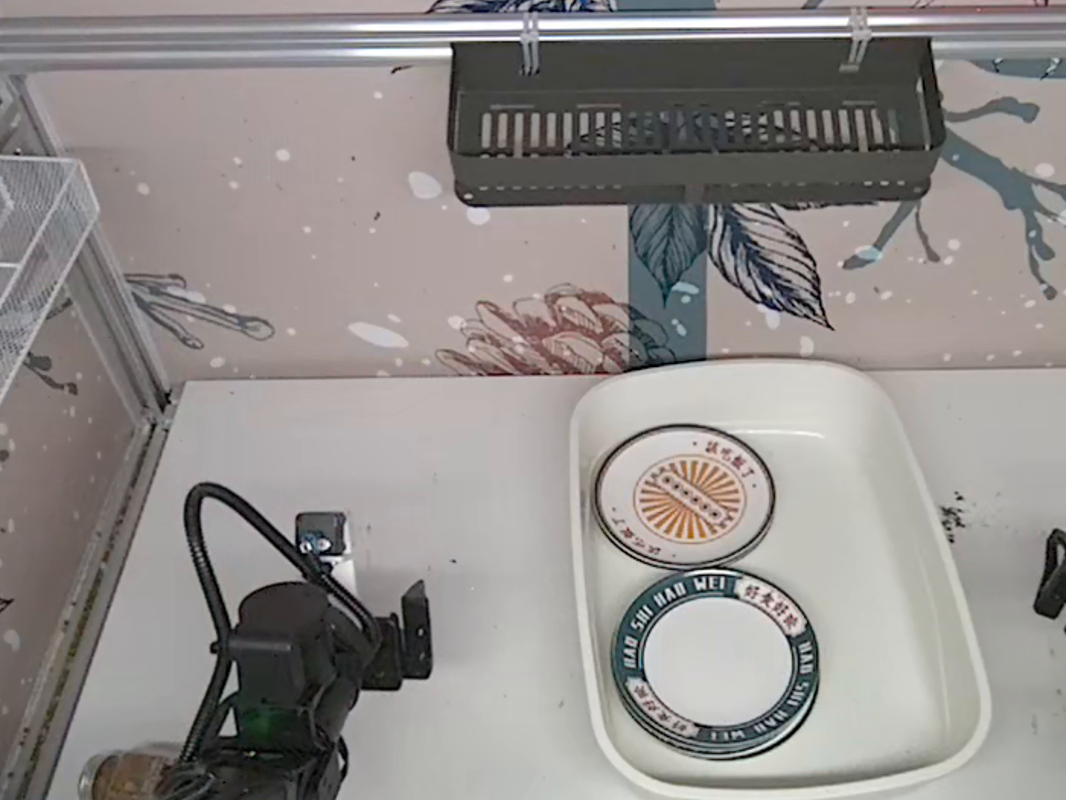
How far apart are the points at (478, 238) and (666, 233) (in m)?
0.192
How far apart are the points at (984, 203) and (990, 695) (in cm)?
50.9
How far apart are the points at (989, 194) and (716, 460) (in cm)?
37.9
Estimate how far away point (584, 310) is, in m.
1.213
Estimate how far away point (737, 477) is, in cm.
112.1
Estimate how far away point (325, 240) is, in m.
1.131
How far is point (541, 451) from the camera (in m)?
1.184
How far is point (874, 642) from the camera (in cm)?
100.8
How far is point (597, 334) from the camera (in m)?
1.235
